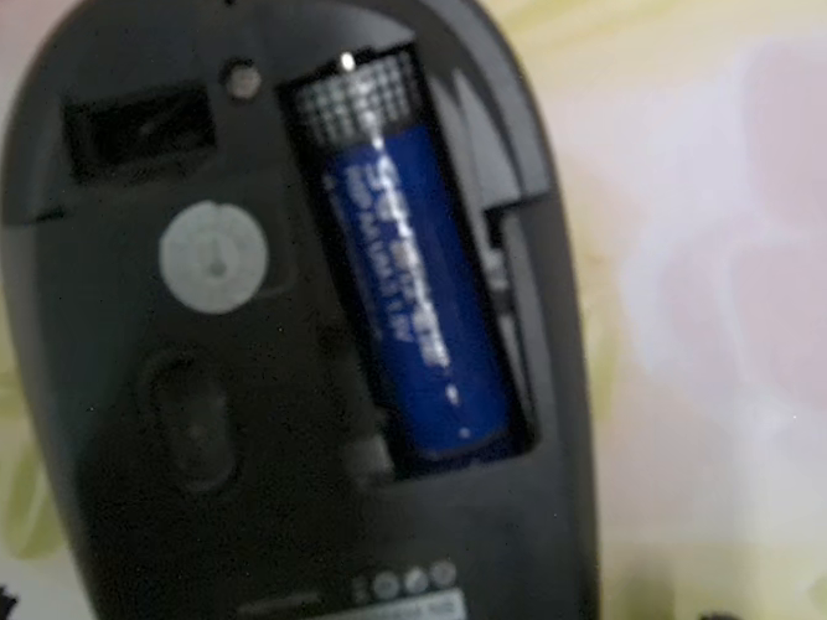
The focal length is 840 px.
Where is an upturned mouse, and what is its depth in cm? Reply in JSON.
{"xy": [282, 372], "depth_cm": 8.3}
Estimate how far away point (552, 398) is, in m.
0.085
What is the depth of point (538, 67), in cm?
10.6
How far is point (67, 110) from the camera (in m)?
0.084
